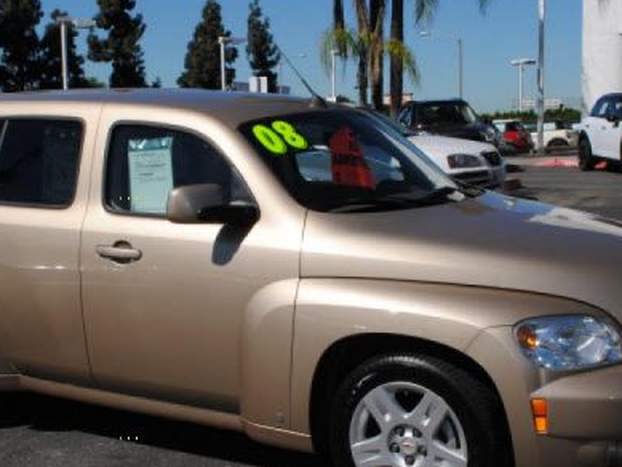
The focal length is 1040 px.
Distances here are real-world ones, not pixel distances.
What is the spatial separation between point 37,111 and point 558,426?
2993mm

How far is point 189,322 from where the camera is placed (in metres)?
4.48

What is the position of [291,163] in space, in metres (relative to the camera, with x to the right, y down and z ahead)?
(-0.08, -0.31, 4.62)

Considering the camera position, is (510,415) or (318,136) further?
(318,136)

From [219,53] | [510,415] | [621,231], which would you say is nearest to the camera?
[510,415]

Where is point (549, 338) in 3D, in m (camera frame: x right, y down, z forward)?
(0.87, 0.38, 3.79)

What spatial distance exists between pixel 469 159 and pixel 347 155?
986cm

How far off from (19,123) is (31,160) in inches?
9.2

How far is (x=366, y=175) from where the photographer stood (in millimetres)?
4735

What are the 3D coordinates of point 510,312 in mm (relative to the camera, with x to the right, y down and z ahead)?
(733, 291, 3815)

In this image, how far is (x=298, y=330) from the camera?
13.7ft

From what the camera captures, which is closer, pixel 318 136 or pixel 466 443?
pixel 466 443

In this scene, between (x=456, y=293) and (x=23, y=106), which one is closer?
(x=456, y=293)

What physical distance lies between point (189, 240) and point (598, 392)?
1.83 m

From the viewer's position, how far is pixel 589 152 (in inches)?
842

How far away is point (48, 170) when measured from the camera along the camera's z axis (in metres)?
5.10

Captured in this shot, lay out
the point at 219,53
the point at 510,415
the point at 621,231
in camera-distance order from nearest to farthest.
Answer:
the point at 510,415 < the point at 621,231 < the point at 219,53

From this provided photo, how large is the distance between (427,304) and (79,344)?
5.88 feet

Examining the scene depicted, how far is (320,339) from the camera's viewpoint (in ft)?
13.6

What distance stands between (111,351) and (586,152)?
1822 cm

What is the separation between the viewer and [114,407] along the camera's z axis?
4922 mm

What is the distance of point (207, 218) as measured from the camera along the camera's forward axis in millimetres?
4355

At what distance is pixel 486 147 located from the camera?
49.0 ft
